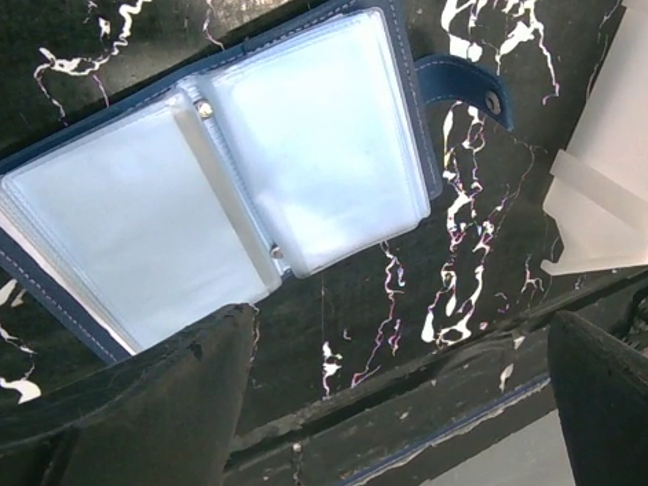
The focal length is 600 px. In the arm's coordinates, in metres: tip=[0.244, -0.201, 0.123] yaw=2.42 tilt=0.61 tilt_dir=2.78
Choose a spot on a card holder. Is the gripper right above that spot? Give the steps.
Card holder: at (252, 171)
Going straight down, the gripper lands at: (250, 154)
Error right in the image ≈ 0.000 m
Error up in the image ≈ -0.008 m
Image right, in the arm's axes = (cos(yaw), sin(yaw)) = (cos(2.42), sin(2.42)) = (-0.751, 0.661)
Image up, in the arm's axes = (-sin(yaw), cos(yaw)) = (-0.661, -0.751)
Move = error right * image right + error up * image up = 0.000 * (-0.751, 0.661) + (-0.008) * (-0.661, -0.751) = (0.005, 0.006) m
Goal = tip + move = (0.244, -0.201) + (0.005, 0.006) = (0.249, -0.195) m
Length of the move = sqrt(0.005^2 + 0.006^2) = 0.008 m
Lined up (within 0.02 m)? 0.008 < 0.02, so yes
